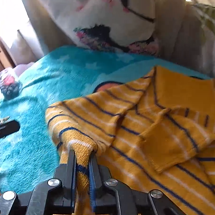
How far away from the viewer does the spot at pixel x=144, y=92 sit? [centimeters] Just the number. 25.9
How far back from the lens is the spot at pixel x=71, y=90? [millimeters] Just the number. 330
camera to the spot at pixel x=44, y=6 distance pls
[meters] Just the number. 0.375
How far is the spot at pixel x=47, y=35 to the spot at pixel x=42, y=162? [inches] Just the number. 21.9
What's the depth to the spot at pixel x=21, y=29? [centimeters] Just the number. 81.3
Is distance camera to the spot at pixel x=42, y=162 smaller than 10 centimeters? no
